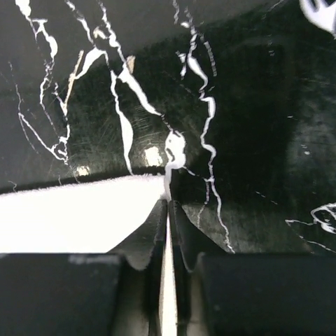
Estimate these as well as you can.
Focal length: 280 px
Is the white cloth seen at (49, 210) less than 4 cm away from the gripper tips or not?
no
